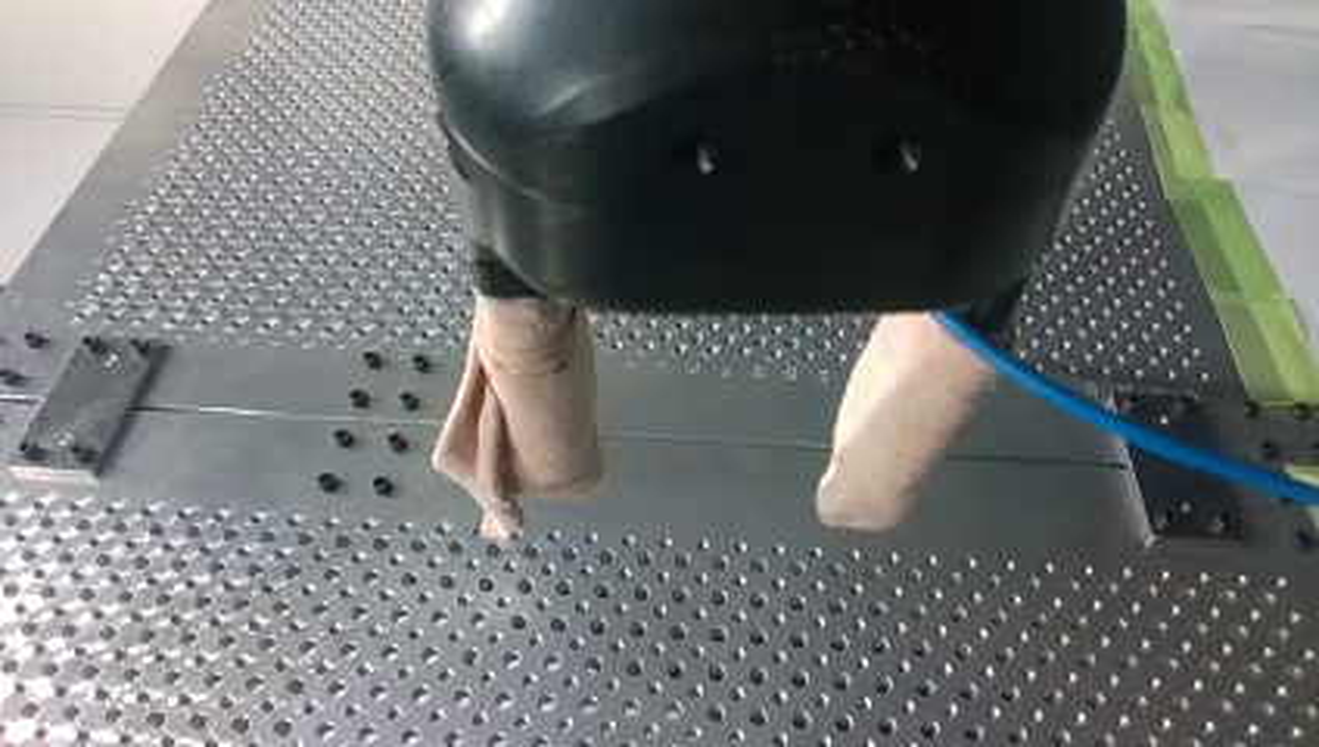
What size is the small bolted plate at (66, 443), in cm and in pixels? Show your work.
Actual size: about 9.9 cm
Edges: (47, 479), (129, 340)
Size in pixels = sqrt((129 - 47)^2 + (479 - 340)^2) = 161 px
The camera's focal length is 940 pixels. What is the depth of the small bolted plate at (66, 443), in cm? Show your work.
Distance = focal length * actual size / size in pixels = 940 * 9.9 / 161 = 57.8 cm
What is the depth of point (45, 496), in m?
0.517
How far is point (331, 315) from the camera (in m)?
0.605
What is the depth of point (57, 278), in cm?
62.3
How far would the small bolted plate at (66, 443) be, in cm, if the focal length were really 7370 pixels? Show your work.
Distance = focal length * actual size / size in pixels = 7370 * 9.9 / 161 = 453.2 cm
